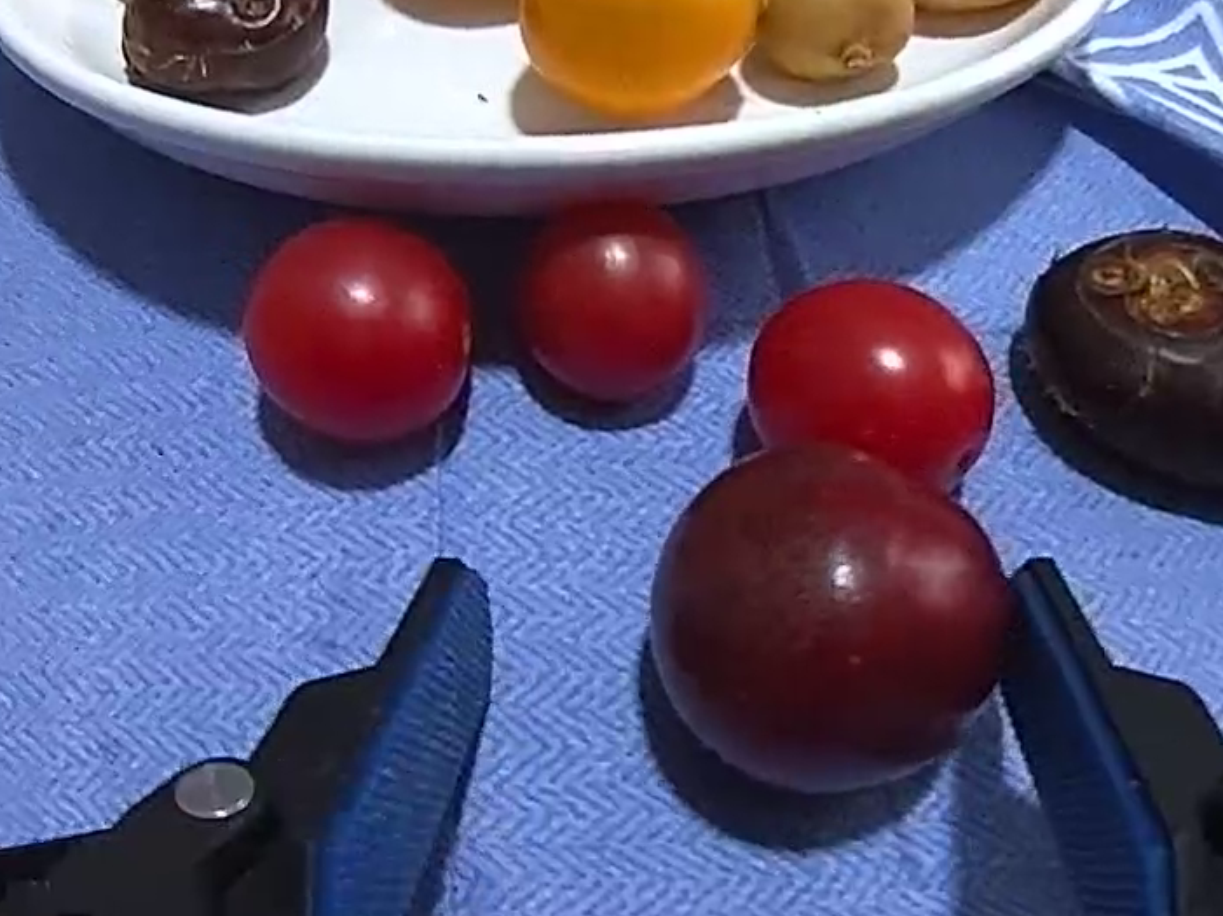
In this photo, with respect to the bigger dark red plum, does the white plate at x=405, y=143 appear left or right? Answer: Left
Is the bigger dark red plum narrow enough to fit in the gripper, which opens to 86 mm? Answer: Yes
Starting at the bigger dark red plum in the picture, would you move down or up to reach the white plate at x=405, y=143? Answer: Up
